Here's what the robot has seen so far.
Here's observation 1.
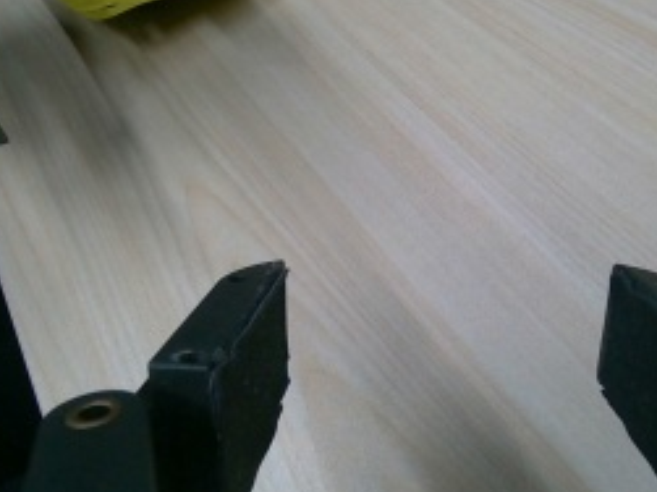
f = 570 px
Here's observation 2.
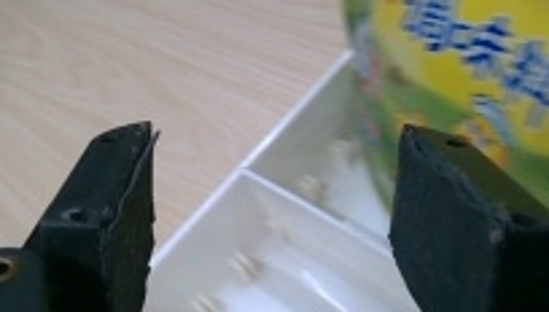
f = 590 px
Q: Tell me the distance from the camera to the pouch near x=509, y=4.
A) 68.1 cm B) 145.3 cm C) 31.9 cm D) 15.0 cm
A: D) 15.0 cm
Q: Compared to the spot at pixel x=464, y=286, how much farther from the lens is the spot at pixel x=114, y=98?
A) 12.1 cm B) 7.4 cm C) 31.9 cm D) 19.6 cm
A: C) 31.9 cm
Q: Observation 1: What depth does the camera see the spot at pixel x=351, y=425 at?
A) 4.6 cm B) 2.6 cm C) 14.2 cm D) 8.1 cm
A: C) 14.2 cm
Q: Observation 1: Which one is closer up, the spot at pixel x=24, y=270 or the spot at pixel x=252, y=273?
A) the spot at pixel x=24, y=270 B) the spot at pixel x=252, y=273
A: B) the spot at pixel x=252, y=273
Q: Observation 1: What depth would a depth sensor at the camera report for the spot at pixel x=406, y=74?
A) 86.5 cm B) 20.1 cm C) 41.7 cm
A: B) 20.1 cm
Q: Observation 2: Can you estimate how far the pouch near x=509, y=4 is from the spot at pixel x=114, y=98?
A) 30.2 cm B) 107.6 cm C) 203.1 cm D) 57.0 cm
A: A) 30.2 cm
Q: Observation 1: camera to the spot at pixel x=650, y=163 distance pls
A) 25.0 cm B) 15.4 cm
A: B) 15.4 cm
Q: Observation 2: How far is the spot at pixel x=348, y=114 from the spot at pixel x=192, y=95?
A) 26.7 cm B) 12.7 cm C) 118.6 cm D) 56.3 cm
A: B) 12.7 cm
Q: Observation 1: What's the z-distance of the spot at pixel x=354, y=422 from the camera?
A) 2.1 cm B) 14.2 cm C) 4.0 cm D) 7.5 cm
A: B) 14.2 cm
